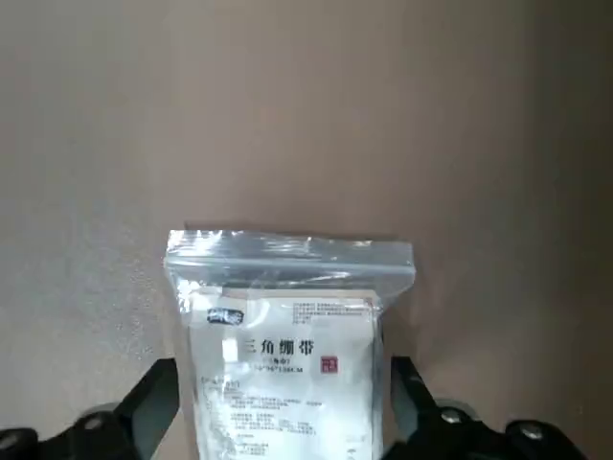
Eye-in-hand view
Along the camera's viewing axis, the gauze at x=288, y=356 is fourteen centimetres out.
Looking through the camera, the surface at x=438, y=100 is about thirteen centimetres away.
As the crow flies, the surface at x=438, y=100 to the gauze at x=288, y=356 is eleven centimetres.
The surface at x=417, y=174 and the surface at x=306, y=395 are nine centimetres apart.
From the viewpoint of this photo, the surface at x=417, y=174 is fourteen centimetres away.
The surface at x=306, y=395 has a depth from the camera of fourteen centimetres.
By my estimate, the surface at x=71, y=258 is fifteen centimetres from the camera.
The segment joining the surface at x=456, y=392 and the surface at x=369, y=383 has a length of four centimetres.
